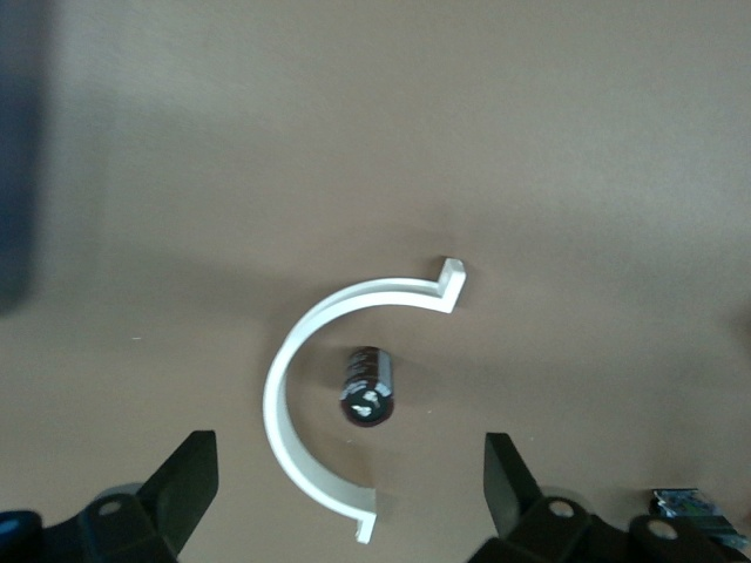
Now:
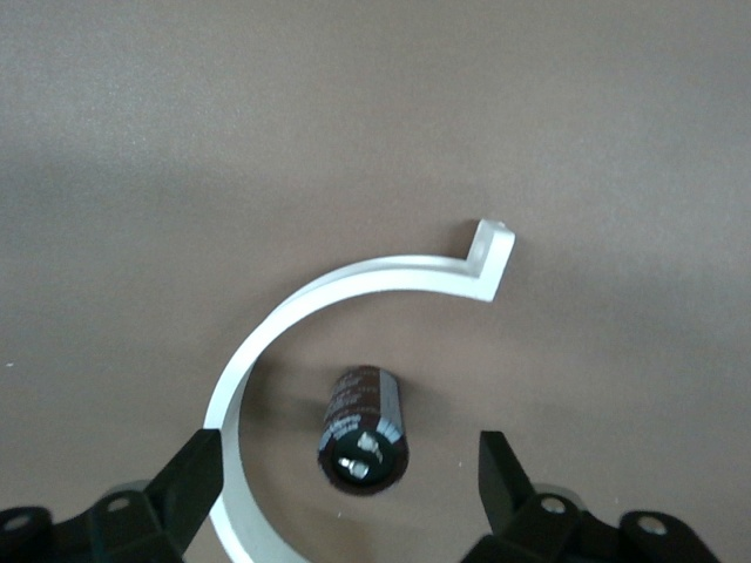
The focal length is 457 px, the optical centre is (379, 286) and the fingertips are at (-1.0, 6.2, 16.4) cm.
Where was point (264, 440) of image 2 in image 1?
[301, 392]
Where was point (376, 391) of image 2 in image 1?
[375, 365]
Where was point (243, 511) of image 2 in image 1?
[288, 436]
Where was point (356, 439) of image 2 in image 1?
[363, 394]
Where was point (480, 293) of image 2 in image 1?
[443, 308]
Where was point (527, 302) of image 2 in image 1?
[477, 310]
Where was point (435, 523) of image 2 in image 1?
[412, 449]
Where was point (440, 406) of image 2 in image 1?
[418, 373]
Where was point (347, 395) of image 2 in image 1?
[358, 367]
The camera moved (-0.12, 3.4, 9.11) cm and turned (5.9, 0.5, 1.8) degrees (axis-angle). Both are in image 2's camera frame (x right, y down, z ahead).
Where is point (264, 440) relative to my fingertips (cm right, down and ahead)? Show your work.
Same point in image 1: (301, 392)
Lens distortion: small
Without the rotation = (301, 392) rotated by (-5.9, -0.5, -1.8) degrees = (299, 446)
Disparity in x = 299 − 264 = 35 px
Pixels from centre = 299 − 379 = -80 px
Depth = (focal length × move right − pixels from centre × move ahead) / disparity = (457 × (-0.12) − (-80) × 9.11) / 35 = (-54.84 − (-728.8)) / 35 = 673.96 / 35 = 19.3 cm
Right of the camera = (x − centre x) × depth / focal length = (264 − 379) × 19.3 / 457 = -4.9 cm
Down from the camera = (y − centre y) × depth / focal length = (440 − 286) × 19.3 / 457 = 6.5 cm
From the fingertips = (right, down, depth) − fingertips = (-4.9, 6.5, 19.3) − (-1.0, 6.2, 16.4) = (-3.9, 0.3, 2.9) cm
Would the fingertips close on that exact spot? no
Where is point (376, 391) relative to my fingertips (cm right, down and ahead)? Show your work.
Same point in image 1: (375, 365)
Lens distortion: small
Without the rotation = (375, 365) rotated by (-5.9, -0.5, -1.8) degrees = (374, 415)
Disparity in y = 415 − 391 = 24 px
Pixels from centre = 415 − 286 = 129 px
Depth = (focal length × move down − pixels from centre × move ahead) / disparity = (457 × 3.4 − 129 × 9.11) / 24 = (1553.8 − 1175.19) / 24 = 378.61 / 24 = 15.8 cm
Right of the camera = (x − centre x) × depth / focal length = (376 − 379) × 15.8 / 457 = -0.1 cm
Down from the camera = (y − centre y) × depth / focal length = (391 − 286) × 15.8 / 457 = 3.6 cm
From the fingertips = (right, down, depth) − fingertips = (-0.1, 3.6, 15.8) − (-1.0, 6.2, 16.4) = (0.9, -2.6, -0.6) cm
Would the fingertips close on that exact spot? no
